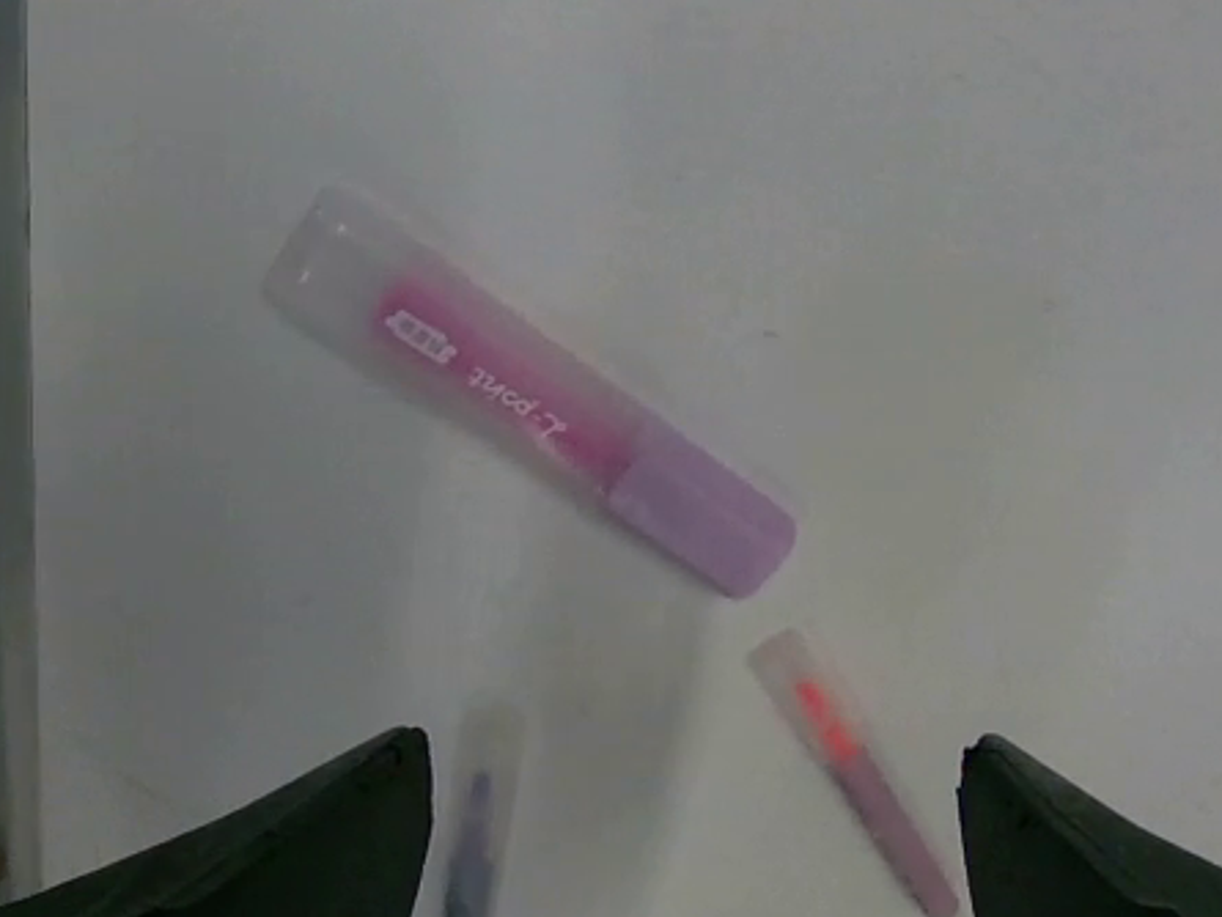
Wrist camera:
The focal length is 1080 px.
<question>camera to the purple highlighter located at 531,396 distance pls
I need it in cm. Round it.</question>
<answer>21 cm.</answer>
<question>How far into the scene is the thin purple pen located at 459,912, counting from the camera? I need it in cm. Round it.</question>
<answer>29 cm.</answer>
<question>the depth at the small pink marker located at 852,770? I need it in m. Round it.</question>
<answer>0.29 m.</answer>
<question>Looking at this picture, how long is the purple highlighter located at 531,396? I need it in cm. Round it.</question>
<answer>12 cm.</answer>
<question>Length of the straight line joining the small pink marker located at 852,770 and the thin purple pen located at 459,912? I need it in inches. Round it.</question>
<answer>4 in.</answer>
